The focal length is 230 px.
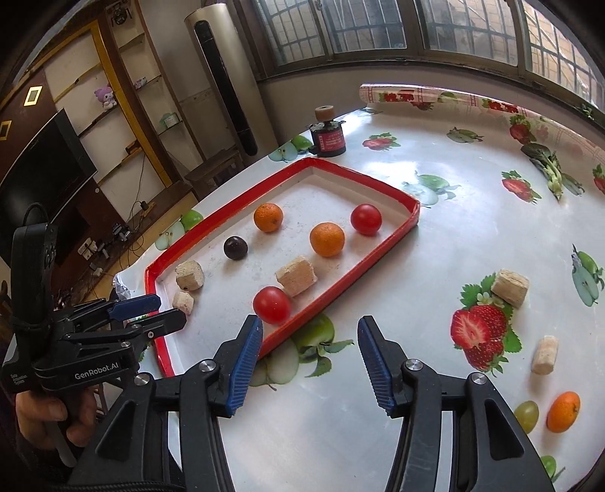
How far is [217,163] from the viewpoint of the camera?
1.41m

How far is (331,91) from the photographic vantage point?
4.339ft

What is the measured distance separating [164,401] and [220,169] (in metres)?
1.58

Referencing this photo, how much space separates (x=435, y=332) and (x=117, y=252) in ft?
6.18

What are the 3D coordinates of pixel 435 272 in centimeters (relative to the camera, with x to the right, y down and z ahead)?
(12.0, 1.1, 19.6)

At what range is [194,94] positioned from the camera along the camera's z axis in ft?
4.80

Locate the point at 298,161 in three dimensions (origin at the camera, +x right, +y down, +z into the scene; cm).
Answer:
(-1.6, -15.2, 33.6)

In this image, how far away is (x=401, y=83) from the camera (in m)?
0.97

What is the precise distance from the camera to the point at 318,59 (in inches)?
49.31

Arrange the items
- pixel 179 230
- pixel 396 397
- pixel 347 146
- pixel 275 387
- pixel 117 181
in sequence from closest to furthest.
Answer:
pixel 396 397 < pixel 275 387 < pixel 179 230 < pixel 347 146 < pixel 117 181

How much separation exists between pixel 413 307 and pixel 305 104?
1876 mm

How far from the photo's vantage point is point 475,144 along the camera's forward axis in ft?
1.08

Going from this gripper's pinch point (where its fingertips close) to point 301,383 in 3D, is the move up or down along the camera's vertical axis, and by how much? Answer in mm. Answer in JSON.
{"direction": "down", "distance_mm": 60}

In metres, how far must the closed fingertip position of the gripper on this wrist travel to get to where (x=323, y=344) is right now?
0.06

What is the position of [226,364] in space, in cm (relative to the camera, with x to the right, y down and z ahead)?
(-3.1, 4.0, 7.9)

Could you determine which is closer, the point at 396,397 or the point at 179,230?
the point at 396,397

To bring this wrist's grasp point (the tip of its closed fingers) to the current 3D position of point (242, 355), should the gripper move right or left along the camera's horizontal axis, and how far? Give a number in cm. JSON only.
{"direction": "left", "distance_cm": 2.8}

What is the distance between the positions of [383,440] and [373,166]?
0.35 m

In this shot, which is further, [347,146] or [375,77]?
[375,77]

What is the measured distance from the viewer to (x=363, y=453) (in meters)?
0.12

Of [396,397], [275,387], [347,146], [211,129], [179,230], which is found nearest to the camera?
[396,397]

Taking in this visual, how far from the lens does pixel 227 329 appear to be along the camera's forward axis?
21.0 centimetres

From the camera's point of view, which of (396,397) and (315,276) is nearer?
(396,397)

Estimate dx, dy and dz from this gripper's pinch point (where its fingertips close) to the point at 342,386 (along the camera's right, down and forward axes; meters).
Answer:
(0.025, 0.058, 0.027)

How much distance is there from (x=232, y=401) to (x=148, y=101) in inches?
85.69

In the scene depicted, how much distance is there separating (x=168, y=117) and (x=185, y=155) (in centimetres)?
40.1

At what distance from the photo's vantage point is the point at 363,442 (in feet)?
0.41
